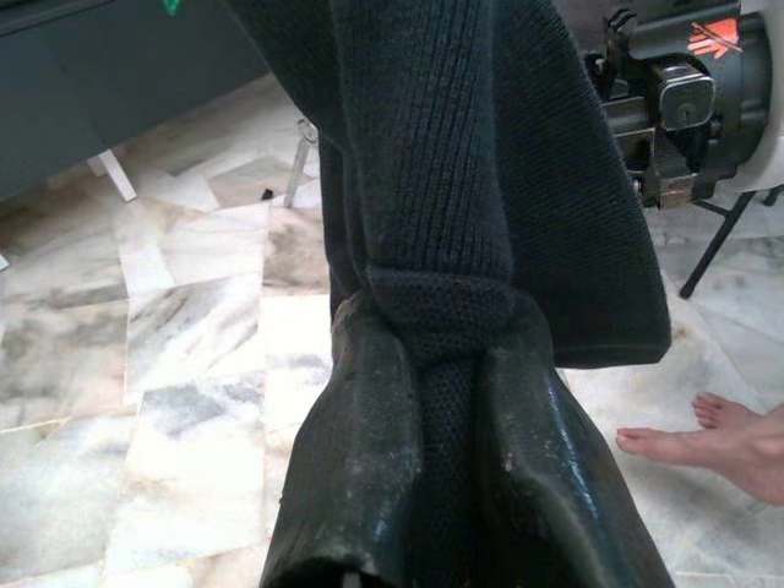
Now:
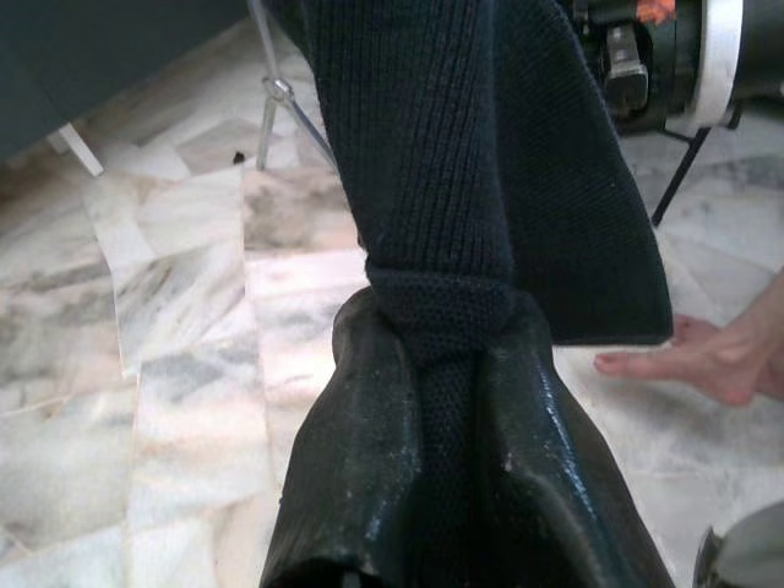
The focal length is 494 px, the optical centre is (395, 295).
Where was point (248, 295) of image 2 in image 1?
[260, 332]
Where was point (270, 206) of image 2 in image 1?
[292, 244]
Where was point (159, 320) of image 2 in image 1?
[169, 349]
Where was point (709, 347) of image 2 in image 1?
[747, 435]
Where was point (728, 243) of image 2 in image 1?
[764, 322]
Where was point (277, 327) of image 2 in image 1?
[286, 368]
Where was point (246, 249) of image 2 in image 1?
[264, 285]
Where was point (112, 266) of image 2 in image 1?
[130, 290]
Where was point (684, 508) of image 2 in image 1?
out of view
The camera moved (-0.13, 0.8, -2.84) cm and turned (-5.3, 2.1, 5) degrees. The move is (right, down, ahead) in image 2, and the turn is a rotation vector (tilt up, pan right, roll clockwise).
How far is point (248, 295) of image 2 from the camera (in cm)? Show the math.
Match in image 1: (260, 332)
Lens distortion: small
Without the rotation = (260, 332) rotated by (5.3, -2.1, -5) degrees = (243, 299)
Shift in x = 243 − 248 = -5 px, too small to triangulate
Estimated depth ≈ 110.0 cm
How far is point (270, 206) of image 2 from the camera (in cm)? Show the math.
Match in image 1: (292, 244)
Lens distortion: small
Without the rotation = (292, 244) rotated by (5.3, -2.1, -5) degrees = (265, 207)
Shift in x = 265 − 270 = -5 px, too small to triangulate
Estimated depth ≈ 126.6 cm
